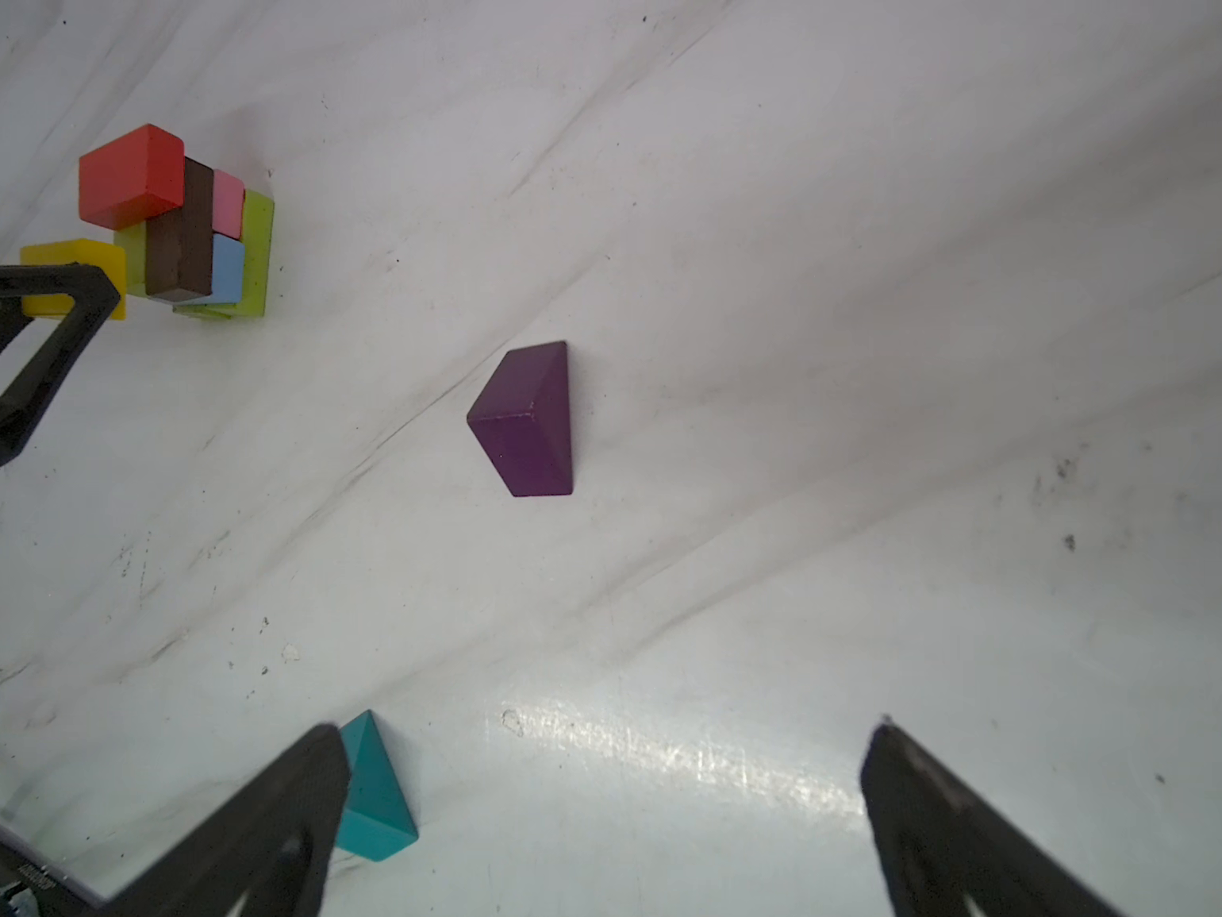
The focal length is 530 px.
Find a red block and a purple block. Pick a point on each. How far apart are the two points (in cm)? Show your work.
Red block: pixel (136, 170), depth ≈ 24.2 cm
Purple block: pixel (521, 414), depth ≈ 18.8 cm
Gap across the image ≈ 21.2 cm
Depth gap = 24.2 - 18.8 = 5.4 cm
Distance = √(gap across the image² + depth gap²) = √(21.2² + 5.4²) = 21.9 cm
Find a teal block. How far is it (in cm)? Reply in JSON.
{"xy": [378, 828], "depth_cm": 23.1}
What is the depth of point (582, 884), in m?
0.207
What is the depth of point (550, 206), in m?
0.220
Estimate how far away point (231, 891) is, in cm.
6.8
